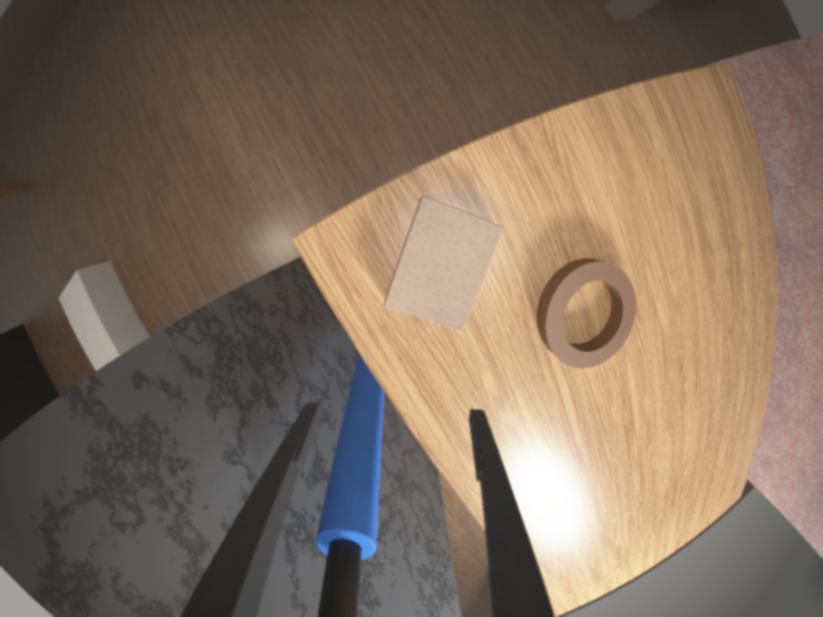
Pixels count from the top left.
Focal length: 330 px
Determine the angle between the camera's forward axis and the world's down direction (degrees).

16 deg

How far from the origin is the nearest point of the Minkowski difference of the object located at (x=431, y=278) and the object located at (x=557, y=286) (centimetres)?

7.2 centimetres

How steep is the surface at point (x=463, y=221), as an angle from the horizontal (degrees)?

0 deg

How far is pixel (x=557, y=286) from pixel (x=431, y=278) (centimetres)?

12.2 centimetres

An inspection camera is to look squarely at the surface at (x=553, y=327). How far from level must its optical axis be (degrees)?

90 deg

